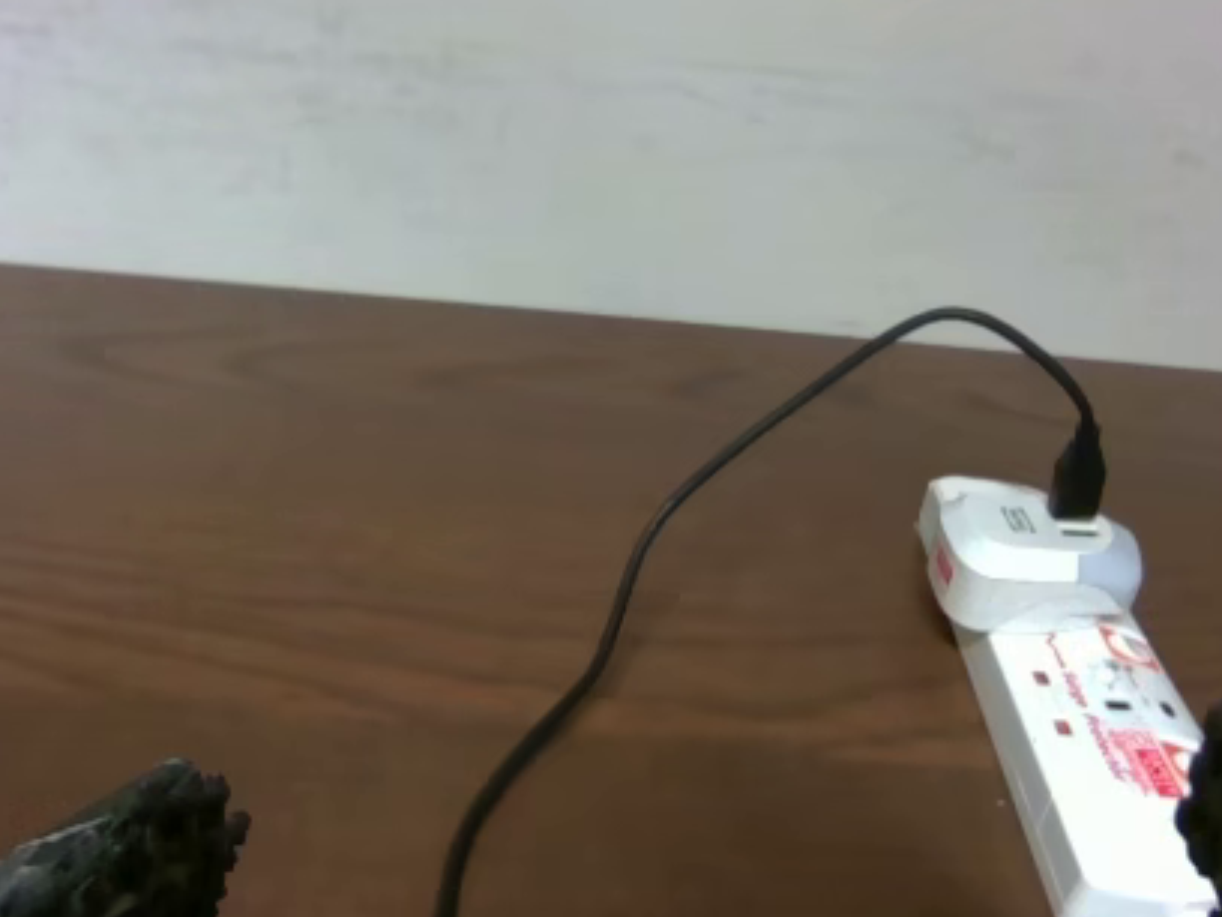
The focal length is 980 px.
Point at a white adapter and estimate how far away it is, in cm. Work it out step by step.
Location: (1034, 576)
Edges: (998, 754), (1174, 694)
Size in pixels = √((1174 − 998)² + (754 − 694)²) = 186 px
Real size ≈ 6.4 cm
Depth = focal length × real size / size in pixels = 980 × 6.4 / 186 = 33.7 cm
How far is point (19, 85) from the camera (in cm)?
56.4
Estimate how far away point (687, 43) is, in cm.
54.3
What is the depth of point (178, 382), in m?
0.51
